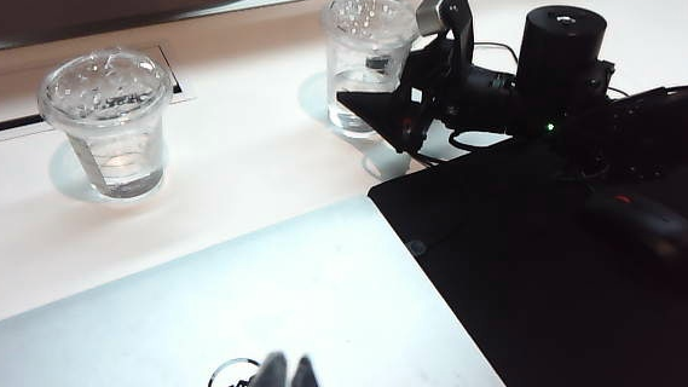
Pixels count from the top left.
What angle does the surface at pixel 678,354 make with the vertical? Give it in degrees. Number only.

90

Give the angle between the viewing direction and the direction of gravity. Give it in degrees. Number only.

42

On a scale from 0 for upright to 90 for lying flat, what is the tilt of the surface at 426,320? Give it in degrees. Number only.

88

